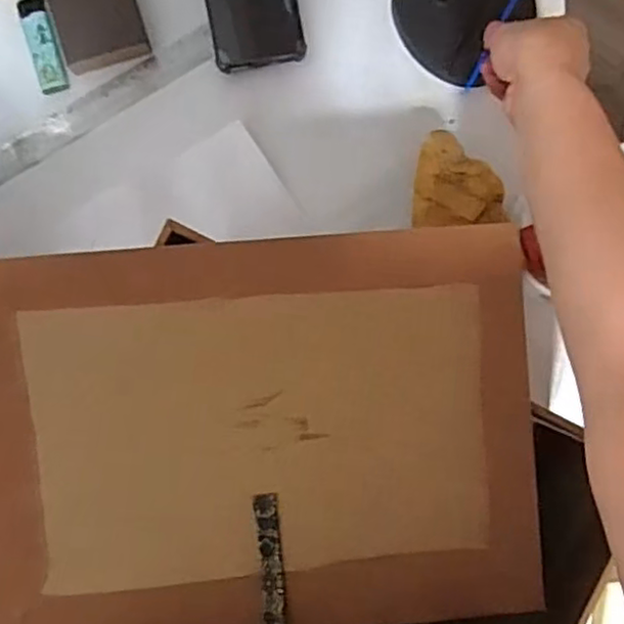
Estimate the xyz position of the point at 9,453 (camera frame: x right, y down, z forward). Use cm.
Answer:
(-17.5, 8.3, 40.3)

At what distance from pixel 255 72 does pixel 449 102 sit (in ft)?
0.570

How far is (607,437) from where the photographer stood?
306 millimetres

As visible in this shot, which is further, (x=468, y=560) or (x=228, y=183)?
(x=228, y=183)

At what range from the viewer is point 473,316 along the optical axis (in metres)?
0.412

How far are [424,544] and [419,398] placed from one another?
0.091m

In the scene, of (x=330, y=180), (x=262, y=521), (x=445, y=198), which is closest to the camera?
(x=262, y=521)

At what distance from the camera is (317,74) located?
0.612m

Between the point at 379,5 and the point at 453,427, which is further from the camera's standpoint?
the point at 379,5

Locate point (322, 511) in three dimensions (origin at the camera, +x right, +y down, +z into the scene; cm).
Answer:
(0.7, 12.3, 41.3)

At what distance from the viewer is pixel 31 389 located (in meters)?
0.407

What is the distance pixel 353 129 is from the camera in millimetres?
610

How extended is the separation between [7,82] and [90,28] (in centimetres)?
8.5

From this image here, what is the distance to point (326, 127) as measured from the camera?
0.609 m

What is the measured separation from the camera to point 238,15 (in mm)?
600

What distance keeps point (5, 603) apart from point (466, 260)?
341mm

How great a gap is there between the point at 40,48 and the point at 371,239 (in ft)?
1.213

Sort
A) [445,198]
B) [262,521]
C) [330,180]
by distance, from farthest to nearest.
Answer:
[330,180]
[445,198]
[262,521]

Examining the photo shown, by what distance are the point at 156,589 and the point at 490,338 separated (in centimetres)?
25.4

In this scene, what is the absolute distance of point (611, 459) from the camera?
0.299m

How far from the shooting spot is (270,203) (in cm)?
59.6

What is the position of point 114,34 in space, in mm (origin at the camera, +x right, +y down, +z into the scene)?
(-167, -236, 606)
